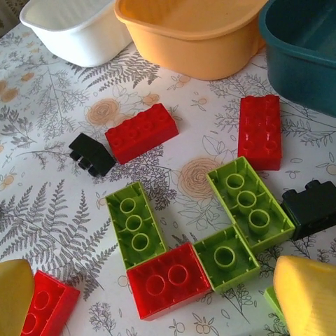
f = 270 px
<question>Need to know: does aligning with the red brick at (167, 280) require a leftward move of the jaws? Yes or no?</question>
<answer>No</answer>
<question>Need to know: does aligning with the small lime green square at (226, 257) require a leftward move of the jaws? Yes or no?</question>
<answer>No</answer>
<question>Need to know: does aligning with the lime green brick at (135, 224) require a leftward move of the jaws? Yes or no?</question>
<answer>Yes</answer>
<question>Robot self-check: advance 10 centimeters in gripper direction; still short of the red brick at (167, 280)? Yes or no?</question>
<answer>No</answer>
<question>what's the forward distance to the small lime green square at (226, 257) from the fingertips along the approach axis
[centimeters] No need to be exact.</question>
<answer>The small lime green square at (226, 257) is 7 centimeters ahead.</answer>
